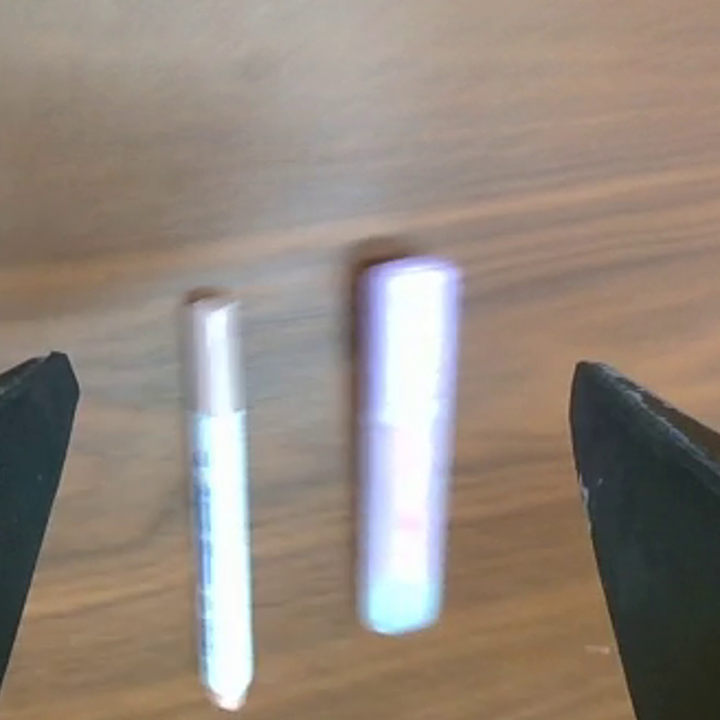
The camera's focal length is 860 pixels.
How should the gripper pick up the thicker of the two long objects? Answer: Grip it across its middle
Are my fingertips within 7 inches of the marker at (407, 442)? Answer yes or no. Answer: Yes.
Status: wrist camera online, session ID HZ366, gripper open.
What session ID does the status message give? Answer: HZ366
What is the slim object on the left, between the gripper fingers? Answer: A pen or thin marker
How much approach distance remains between the fingertips and the thin pen at (220, 497)? Reply in plain English. Answer: 1.0 inches or so.
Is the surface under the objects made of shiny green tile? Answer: No, it's brown with wood grain
